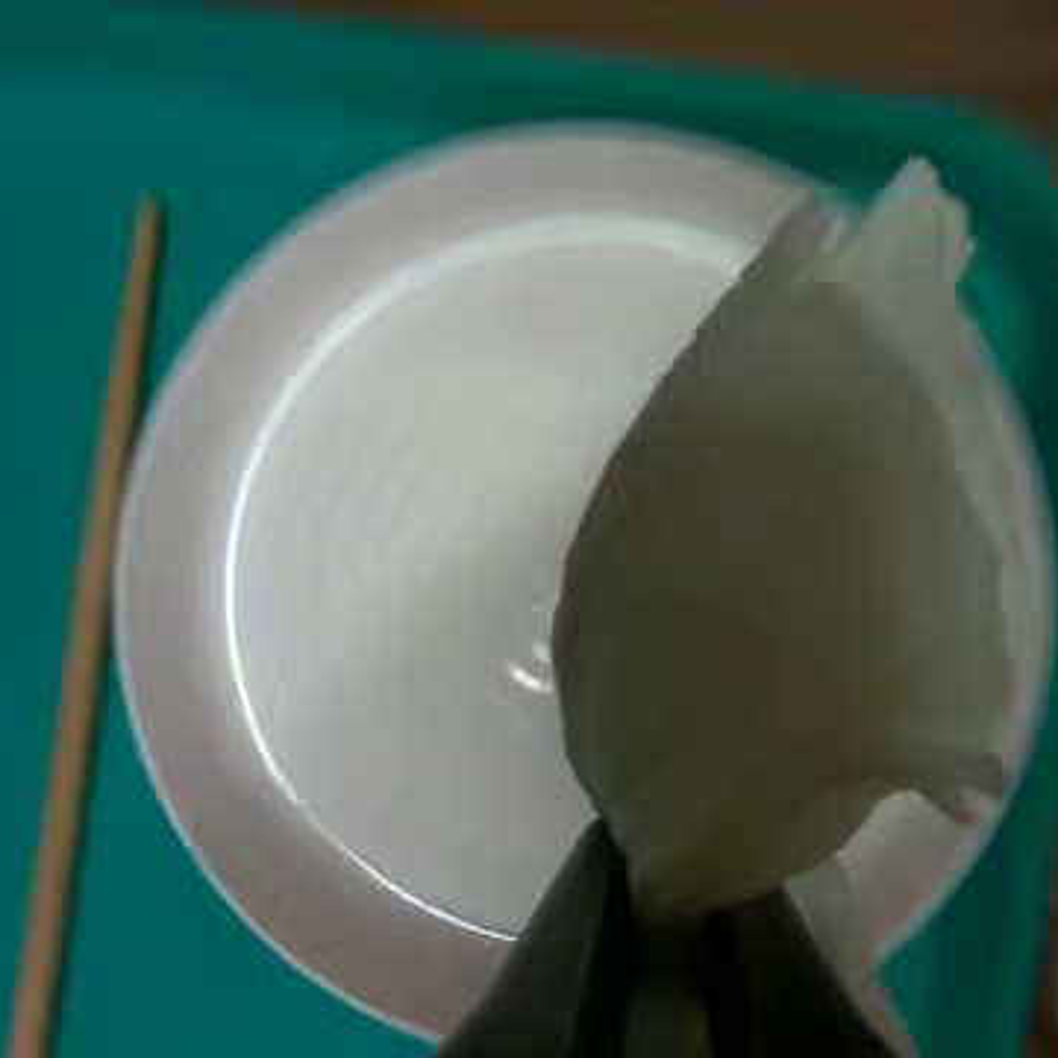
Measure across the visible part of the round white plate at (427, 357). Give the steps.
Physical size: about 15.4 cm
Edges: (261, 932), (536, 132)
Size in the image = sqrt((536 - 261)^2 + (932 - 132)^2) = 846 px
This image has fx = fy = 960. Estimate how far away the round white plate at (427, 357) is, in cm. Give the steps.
Distance from the camera = focal length * physical size / size in the image = 960 * 15.4 / 846 = 17.5 cm
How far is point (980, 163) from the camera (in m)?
0.186
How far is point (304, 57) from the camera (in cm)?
18.7
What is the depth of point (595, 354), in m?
0.181
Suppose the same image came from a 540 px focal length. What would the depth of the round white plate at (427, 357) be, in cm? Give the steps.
Distance from the camera = focal length * physical size / size in the image = 540 * 15.4 / 846 = 9.8 cm
